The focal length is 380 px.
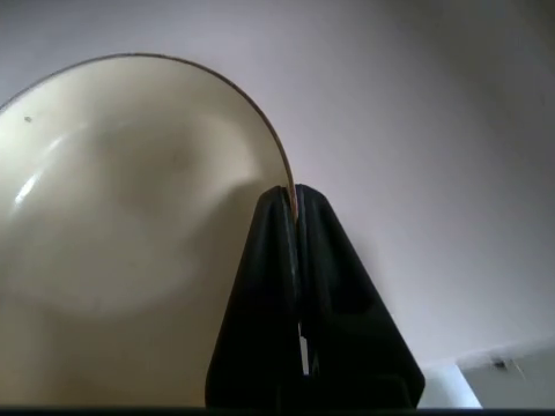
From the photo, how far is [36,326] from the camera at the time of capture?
0.161 metres

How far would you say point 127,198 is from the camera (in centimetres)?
17.4

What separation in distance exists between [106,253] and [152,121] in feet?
0.210

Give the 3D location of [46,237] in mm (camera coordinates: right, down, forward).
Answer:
(-109, 14, 174)

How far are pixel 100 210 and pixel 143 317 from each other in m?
0.055

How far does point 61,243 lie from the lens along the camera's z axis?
173 mm

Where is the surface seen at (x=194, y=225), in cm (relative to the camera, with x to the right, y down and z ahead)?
(-3.6, 0.8, 16.4)

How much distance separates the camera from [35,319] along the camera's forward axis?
162mm

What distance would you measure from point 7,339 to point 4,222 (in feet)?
0.176

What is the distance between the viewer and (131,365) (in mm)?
154

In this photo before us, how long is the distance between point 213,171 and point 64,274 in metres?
0.083

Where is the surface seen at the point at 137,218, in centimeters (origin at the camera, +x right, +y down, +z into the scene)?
(-6.5, 0.5, 17.1)

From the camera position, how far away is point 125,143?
0.578 feet

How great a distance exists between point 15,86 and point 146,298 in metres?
0.167

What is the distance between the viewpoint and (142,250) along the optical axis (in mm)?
167

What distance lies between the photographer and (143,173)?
0.174 metres

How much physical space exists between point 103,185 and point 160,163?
3.1 centimetres

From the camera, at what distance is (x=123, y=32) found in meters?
0.220
